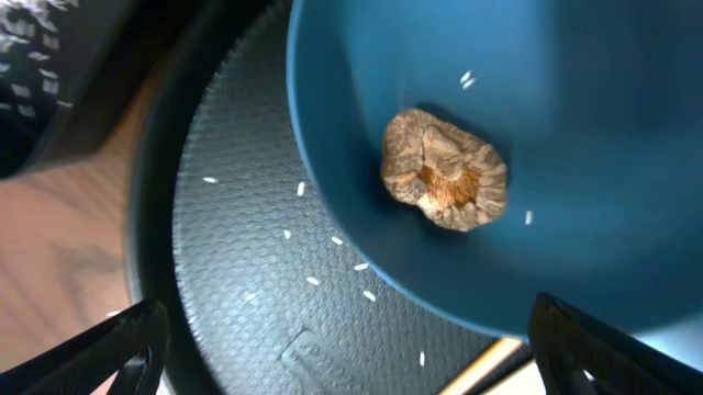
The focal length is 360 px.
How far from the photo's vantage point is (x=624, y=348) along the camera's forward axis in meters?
0.066

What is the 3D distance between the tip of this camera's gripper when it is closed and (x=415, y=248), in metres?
0.074

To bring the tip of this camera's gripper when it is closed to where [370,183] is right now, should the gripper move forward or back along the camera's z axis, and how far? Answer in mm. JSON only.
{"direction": "forward", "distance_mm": 71}

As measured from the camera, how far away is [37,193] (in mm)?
206

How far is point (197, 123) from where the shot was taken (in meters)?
0.186

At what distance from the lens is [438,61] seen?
0.170 meters

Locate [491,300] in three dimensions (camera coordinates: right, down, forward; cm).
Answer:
(6.1, 4.4, 15.1)

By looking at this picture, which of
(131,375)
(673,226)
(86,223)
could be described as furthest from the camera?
(86,223)

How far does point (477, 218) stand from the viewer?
16.3cm

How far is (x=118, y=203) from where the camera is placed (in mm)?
201

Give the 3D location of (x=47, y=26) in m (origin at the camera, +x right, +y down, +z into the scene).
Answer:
(-0.161, -0.091, 0.190)

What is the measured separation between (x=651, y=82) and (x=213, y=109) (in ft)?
0.684

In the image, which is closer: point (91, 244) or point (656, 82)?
point (656, 82)

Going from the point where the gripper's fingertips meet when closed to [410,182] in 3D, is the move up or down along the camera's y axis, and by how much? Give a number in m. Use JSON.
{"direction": "up", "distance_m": 0.041}

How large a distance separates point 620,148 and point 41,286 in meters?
0.326

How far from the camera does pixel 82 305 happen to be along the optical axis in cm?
21.2

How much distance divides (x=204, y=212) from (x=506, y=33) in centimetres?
17.6

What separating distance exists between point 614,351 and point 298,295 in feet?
0.498

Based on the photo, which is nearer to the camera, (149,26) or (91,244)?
(149,26)

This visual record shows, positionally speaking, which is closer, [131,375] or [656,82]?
[131,375]

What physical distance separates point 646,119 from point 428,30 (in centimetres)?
10.8

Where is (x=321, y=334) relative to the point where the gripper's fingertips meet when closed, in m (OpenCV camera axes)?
(-0.015, 0.041, 0.101)

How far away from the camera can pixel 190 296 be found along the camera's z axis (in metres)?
0.200

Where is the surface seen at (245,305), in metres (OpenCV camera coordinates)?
(-0.057, 0.061, 0.198)

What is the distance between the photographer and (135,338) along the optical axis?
0.079 metres

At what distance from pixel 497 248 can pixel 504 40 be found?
0.099 m

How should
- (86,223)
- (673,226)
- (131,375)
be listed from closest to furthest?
(131,375) → (673,226) → (86,223)
